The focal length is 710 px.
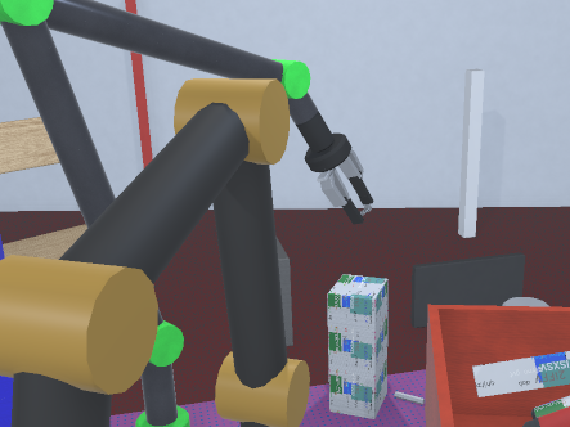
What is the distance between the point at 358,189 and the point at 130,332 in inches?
33.47

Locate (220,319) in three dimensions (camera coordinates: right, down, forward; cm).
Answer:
(-25.3, 41.8, 279.9)

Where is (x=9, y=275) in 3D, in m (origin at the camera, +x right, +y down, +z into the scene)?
(-0.151, 0.034, 0.396)

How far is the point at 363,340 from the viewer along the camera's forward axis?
0.98 metres

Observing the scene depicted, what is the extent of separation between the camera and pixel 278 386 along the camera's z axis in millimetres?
694

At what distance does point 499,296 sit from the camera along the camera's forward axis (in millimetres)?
2681

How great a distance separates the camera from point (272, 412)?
0.69 metres

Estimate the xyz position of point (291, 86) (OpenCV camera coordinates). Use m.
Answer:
(0.010, -0.188, 1.073)

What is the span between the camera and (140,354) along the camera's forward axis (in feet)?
1.36

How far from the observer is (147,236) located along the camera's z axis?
1.473 ft

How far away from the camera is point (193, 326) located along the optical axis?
2.75m

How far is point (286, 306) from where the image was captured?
8.244 ft

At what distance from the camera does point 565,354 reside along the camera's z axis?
810mm

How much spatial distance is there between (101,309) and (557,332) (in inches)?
29.49
